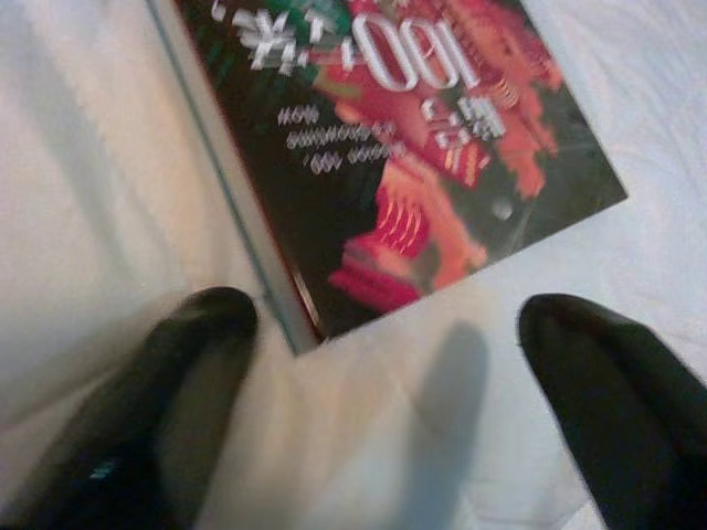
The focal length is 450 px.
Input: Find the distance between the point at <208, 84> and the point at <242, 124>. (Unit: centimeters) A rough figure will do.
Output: 1 cm
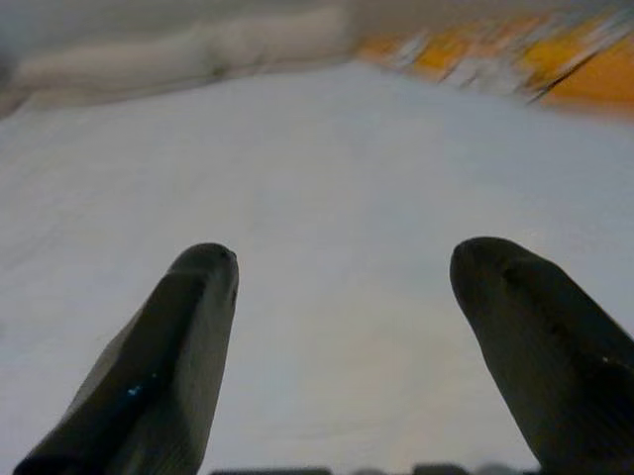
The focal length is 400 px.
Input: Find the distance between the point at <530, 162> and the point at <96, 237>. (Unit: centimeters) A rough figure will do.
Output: 50 cm
